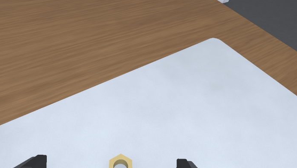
proximity winner the nut @ (121,161) vs the point at (260,14) ... the nut @ (121,161)
depth of the point at (287,23) ... 73.5 in
camera range to the point at (50,32) ... 9.6 in
the point at (241,116) depth estimate ... 7.9 in
the point at (168,145) vs the point at (71,75) closest ... the point at (168,145)
the point at (189,126) camera range ... 7.3 in
